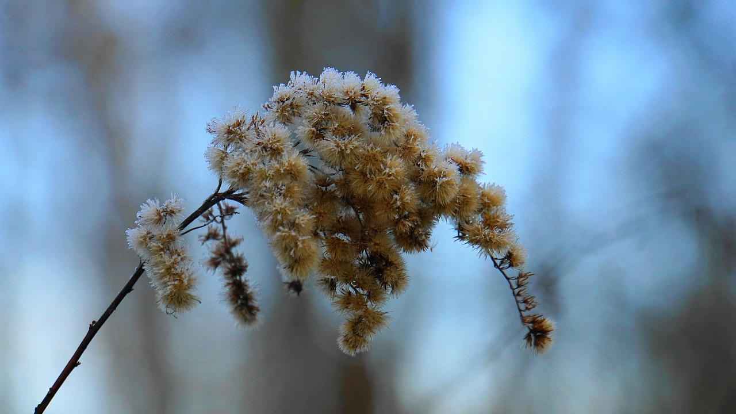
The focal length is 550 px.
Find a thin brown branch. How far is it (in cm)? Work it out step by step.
Pixel: (122, 296)
Edge pixels: (34, 411), (219, 183)
Size in the image = sqrt((219 - 34)^2 + (411 - 183)^2) = 294 px
Actual size: about 5.5 cm
Depth = focal length * actual size / size in the image = 550 * 5.5 / 294 = 10.3 cm
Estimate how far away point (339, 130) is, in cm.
10.1
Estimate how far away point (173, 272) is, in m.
0.097
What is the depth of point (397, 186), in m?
0.098
